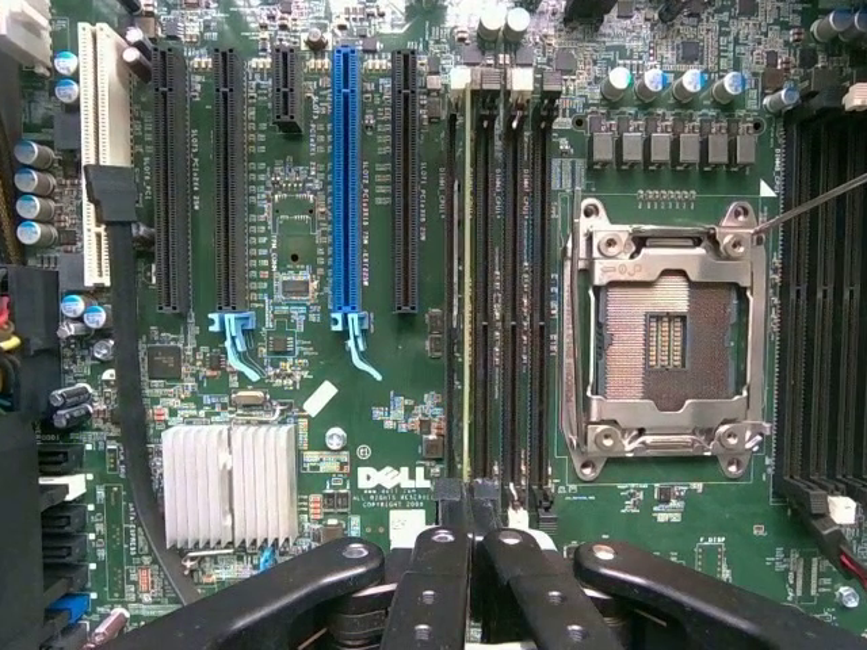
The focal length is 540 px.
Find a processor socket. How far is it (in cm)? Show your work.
Location: (664, 340)
Endpoints: (665, 226), (665, 455)
Size in pixels = 455 - 226 = 229 px
Real size ≈ 8.3 cm
Depth = focal length × real size / size in pixels = 540 × 8.3 / 229 = 19.6 cm
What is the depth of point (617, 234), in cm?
19.0
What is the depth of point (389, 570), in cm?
10.1
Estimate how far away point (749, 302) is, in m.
0.19
